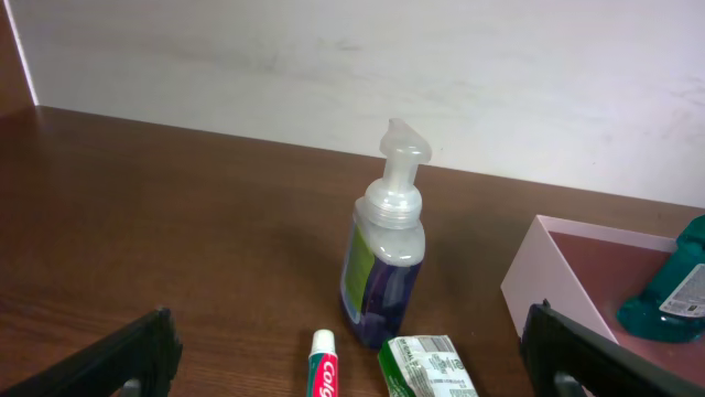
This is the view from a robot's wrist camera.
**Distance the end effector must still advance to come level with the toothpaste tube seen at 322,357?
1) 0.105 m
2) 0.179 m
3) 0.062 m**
1

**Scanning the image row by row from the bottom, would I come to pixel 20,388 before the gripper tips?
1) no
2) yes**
2

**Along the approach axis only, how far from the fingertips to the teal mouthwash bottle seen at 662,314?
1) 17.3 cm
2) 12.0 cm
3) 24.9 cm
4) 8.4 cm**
1

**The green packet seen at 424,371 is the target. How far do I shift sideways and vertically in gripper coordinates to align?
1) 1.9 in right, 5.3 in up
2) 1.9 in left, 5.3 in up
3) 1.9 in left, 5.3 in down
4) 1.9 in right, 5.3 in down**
4

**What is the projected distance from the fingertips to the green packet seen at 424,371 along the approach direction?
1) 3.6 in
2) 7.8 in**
1

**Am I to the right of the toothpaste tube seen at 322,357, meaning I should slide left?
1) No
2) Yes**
2

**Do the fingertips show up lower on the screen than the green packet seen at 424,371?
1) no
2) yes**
1

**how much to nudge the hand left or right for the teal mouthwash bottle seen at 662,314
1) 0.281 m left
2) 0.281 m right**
2

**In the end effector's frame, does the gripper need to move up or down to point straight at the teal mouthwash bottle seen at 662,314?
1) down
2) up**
1

